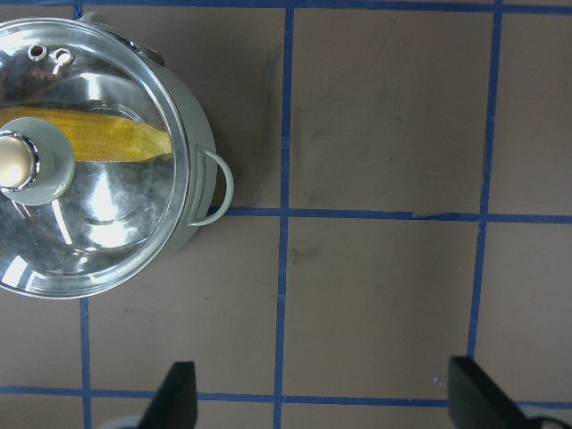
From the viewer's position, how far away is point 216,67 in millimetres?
474

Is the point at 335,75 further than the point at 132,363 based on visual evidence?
No

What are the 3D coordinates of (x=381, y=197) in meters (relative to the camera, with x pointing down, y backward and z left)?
(-0.017, -0.489, -0.106)

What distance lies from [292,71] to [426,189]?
0.208 meters

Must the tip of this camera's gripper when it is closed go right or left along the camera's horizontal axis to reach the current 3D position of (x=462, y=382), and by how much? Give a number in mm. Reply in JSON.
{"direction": "right", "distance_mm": 44}

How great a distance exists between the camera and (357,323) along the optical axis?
0.508 meters

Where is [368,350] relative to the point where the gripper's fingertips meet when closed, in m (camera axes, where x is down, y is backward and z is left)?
(0.113, -0.353, -0.085)

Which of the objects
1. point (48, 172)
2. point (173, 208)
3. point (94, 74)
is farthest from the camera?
point (94, 74)

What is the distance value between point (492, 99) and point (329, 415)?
431 mm

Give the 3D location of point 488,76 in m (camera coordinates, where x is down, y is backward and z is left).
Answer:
(-0.155, -0.471, -0.225)

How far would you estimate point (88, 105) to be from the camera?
0.412 metres

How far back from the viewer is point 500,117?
0.477 m

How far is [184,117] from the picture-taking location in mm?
355

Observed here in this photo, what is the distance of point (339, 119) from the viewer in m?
0.479

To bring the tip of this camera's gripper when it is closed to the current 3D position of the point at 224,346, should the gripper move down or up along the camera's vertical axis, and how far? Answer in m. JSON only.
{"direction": "down", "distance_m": 0.108}

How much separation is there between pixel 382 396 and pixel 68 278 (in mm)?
389

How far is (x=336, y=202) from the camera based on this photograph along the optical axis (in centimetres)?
49.1

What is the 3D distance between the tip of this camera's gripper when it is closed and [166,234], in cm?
23.2

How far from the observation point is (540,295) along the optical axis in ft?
1.644

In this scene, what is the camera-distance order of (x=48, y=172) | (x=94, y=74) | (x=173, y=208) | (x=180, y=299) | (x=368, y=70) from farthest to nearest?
(x=180, y=299)
(x=368, y=70)
(x=94, y=74)
(x=173, y=208)
(x=48, y=172)

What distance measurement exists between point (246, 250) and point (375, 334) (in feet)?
0.625

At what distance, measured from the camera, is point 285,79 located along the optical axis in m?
0.475

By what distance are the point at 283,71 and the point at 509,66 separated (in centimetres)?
25.8

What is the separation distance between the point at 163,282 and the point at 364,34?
0.377 metres

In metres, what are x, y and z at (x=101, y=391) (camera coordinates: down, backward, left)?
(0.229, -0.524, 0.242)

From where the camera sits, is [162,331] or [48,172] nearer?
[48,172]
